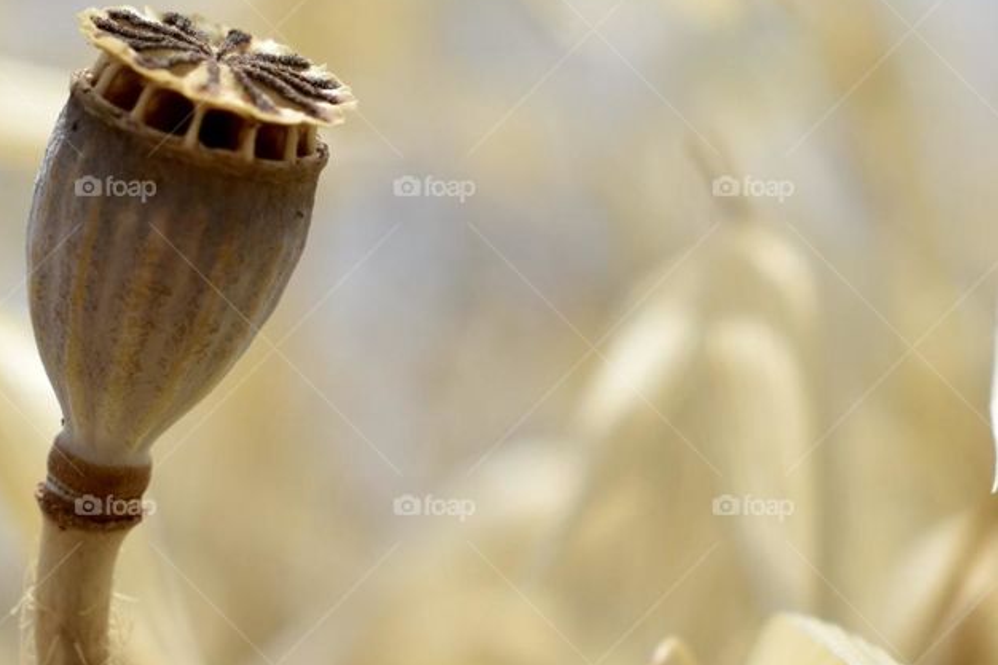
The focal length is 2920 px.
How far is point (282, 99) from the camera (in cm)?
10.0
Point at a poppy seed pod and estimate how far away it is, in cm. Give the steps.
Location: (161, 235)
Opposite edges: (75, 520), (222, 31)
Apparent span = √((222 − 75)² + (520 − 31)²) = 511 px
True span ≈ 1.8 cm
Distance from the camera = focal length × true span / apparent span = 2920 × 1.8 / 511 = 10.3 cm
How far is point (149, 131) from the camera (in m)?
0.10
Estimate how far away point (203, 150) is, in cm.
9.8
